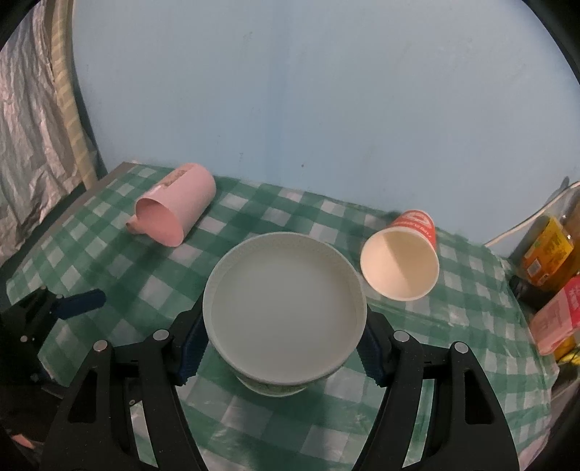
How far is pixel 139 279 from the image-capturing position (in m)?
0.21

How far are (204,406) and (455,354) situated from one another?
18.1cm

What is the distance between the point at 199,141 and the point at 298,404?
384mm

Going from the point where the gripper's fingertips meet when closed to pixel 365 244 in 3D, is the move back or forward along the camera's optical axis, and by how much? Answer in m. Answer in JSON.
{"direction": "forward", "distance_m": 0.091}

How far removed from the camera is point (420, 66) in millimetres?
170

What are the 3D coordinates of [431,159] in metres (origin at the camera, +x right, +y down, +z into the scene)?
(0.207, -0.106, 0.248)

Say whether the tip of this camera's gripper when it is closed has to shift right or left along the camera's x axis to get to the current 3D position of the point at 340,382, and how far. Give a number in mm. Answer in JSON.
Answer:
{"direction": "right", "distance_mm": 50}

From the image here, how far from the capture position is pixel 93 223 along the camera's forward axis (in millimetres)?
263

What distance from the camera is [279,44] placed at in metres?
0.20

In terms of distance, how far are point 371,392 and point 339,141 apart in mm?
297

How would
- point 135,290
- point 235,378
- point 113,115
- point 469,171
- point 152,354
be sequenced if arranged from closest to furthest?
point 152,354
point 235,378
point 135,290
point 469,171
point 113,115

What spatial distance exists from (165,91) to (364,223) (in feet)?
1.27

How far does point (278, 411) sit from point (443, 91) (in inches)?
15.04

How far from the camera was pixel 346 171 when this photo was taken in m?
0.31

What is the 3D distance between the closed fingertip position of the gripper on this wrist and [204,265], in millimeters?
139

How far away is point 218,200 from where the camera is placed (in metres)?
0.32

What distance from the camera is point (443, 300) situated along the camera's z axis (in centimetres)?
22.4

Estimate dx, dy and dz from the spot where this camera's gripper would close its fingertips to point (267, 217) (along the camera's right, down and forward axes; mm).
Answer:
(-21, -61, 172)

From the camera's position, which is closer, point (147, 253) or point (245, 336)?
point (245, 336)

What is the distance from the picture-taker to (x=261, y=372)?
6.7 centimetres

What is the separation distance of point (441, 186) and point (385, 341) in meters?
0.30

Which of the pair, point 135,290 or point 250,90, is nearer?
point 135,290

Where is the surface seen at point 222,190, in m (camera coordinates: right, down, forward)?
(-0.094, -0.072, 0.337)

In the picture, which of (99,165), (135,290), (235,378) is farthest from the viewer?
(99,165)

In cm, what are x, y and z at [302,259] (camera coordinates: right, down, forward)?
(0.8, 1.0, 9.0)

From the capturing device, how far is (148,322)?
18.1 centimetres

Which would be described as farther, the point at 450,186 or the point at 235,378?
the point at 450,186
